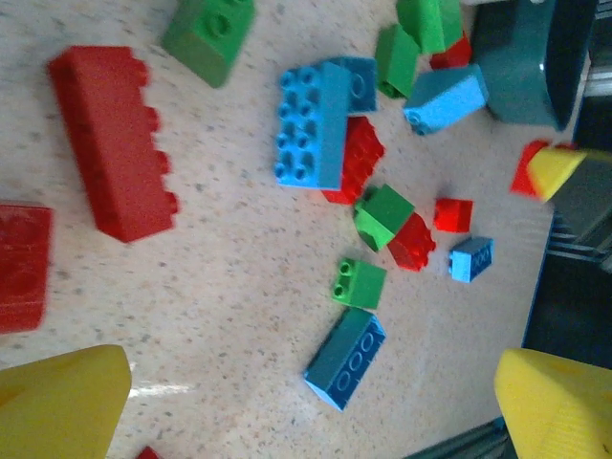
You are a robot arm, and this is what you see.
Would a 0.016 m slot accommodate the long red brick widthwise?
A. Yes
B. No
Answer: B.
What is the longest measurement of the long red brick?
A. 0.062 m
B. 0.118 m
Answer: A.
